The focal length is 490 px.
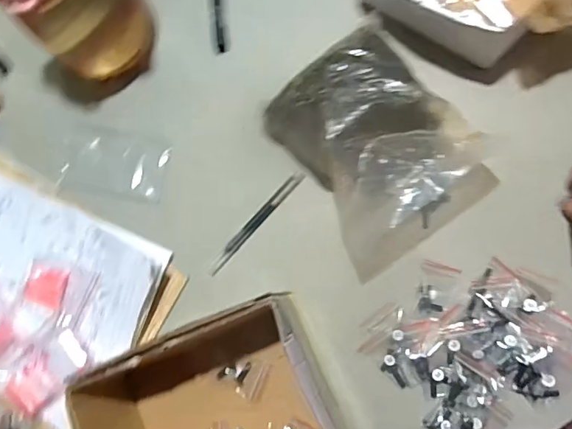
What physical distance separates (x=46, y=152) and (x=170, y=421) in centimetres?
32.1

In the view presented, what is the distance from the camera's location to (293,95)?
17.89 inches

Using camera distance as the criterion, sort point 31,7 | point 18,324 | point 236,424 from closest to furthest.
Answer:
1. point 31,7
2. point 236,424
3. point 18,324

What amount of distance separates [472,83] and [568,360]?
0.275m

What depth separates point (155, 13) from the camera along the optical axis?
543 mm

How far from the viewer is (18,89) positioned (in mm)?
570

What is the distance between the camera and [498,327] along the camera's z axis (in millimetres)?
433

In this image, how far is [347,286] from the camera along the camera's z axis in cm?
47.9

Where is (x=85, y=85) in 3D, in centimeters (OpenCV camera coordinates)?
(-22.0, -14.0, 55.1)

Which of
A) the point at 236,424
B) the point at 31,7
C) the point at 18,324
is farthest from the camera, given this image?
the point at 18,324

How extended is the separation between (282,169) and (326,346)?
191mm

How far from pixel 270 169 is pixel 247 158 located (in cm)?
2.8

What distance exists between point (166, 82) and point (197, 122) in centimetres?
5.6

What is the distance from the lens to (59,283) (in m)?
0.523

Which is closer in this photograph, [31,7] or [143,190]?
[31,7]

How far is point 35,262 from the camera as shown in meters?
0.531

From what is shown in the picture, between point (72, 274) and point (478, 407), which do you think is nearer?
point (478, 407)

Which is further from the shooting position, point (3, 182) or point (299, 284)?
point (3, 182)

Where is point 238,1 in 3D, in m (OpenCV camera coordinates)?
(-0.051, -0.228, 0.540)

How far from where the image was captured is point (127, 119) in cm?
54.1

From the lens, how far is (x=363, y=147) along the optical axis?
433 millimetres

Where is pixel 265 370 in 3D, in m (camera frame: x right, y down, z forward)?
(-0.020, 0.153, 0.468)

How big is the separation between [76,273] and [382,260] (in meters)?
0.322
